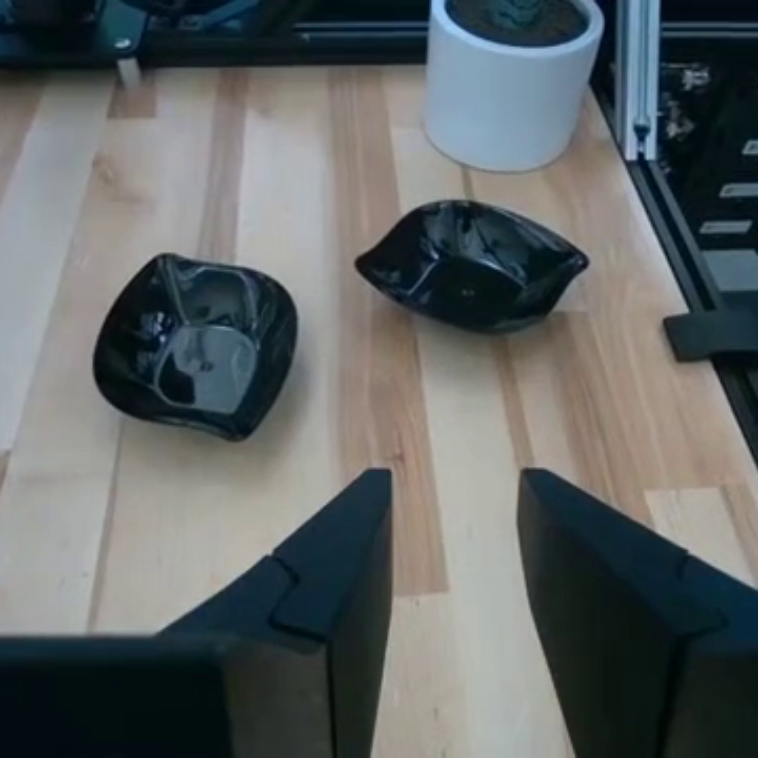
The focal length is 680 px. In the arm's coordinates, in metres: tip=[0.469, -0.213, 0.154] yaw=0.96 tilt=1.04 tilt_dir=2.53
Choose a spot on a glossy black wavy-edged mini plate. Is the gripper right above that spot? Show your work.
Glossy black wavy-edged mini plate: at (194, 348)
Going straight down, the gripper lands at: (429, 738)
Error right in the picture ≈ -0.100 m
Error up in the picture ≈ 0.148 m
Picture right, in the arm's axes = (cos(yaw), sin(yaw)) = (cos(0.96), sin(0.96)) = (0.574, 0.819)
Picture up, in the arm's axes = (-sin(yaw), cos(yaw)) = (-0.819, 0.574)
Move = error right * picture right + error up * picture up = -0.100 * (0.574, 0.819) + 0.148 * (-0.819, 0.574) = (-0.179, 0.003) m
Goal = tip + move = (0.469, -0.213) + (-0.179, 0.003) = (0.290, -0.210) m
Distance to move = sqrt((-0.179)^2 + 0.003^2) = 0.179 m
Lined up (within 0.02 m)? 0.179 >= 0.02, so no
